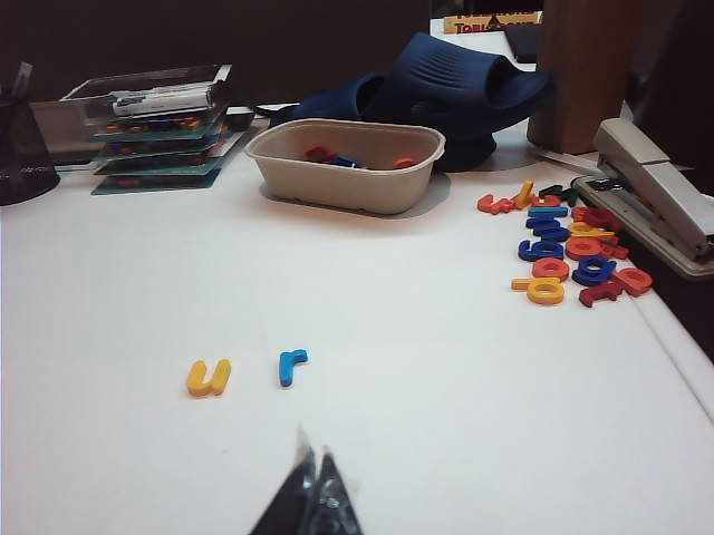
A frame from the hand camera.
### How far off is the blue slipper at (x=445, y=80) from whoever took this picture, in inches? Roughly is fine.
19 inches.

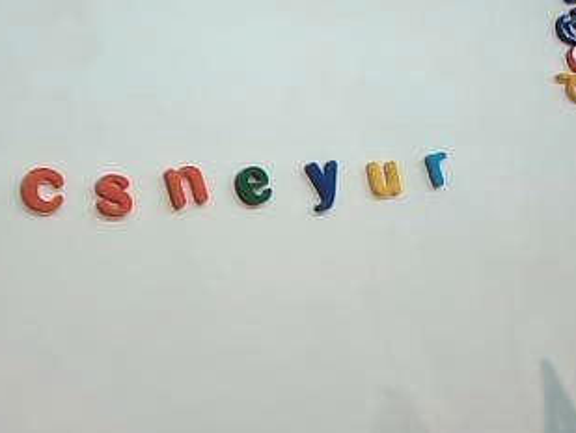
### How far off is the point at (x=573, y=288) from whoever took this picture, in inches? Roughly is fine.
25 inches.

